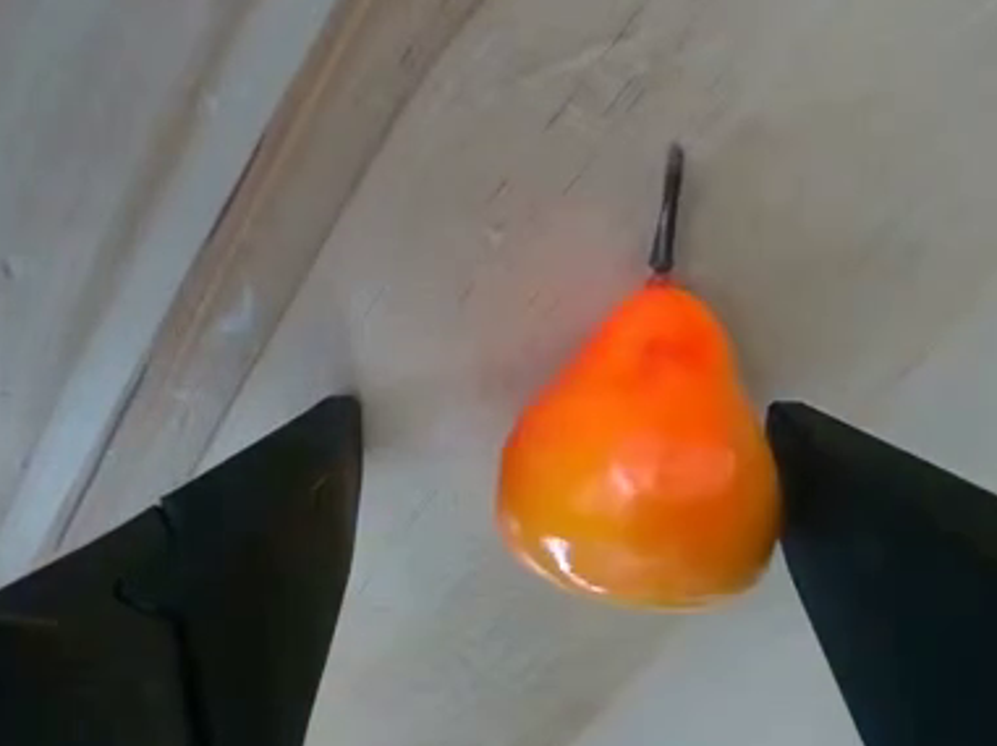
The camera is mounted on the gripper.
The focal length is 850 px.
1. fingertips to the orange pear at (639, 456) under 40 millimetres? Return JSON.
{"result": true}
